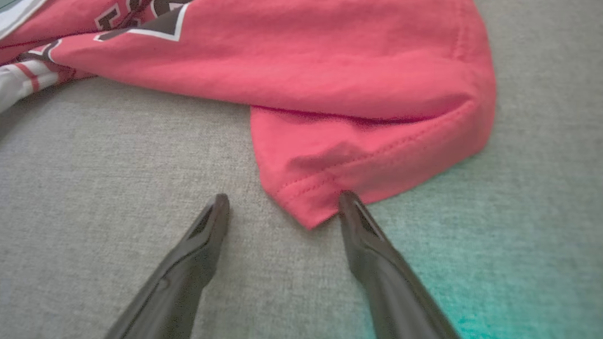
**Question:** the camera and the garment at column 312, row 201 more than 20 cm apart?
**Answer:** No

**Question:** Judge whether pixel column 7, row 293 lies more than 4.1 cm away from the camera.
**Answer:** Yes

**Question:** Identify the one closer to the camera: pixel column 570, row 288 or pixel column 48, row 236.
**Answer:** Pixel column 570, row 288

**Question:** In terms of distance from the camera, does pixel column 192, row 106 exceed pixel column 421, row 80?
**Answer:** Yes

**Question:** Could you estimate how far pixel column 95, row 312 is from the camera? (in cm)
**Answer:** 8.4 cm

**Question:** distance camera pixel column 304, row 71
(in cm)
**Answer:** 11.6 cm

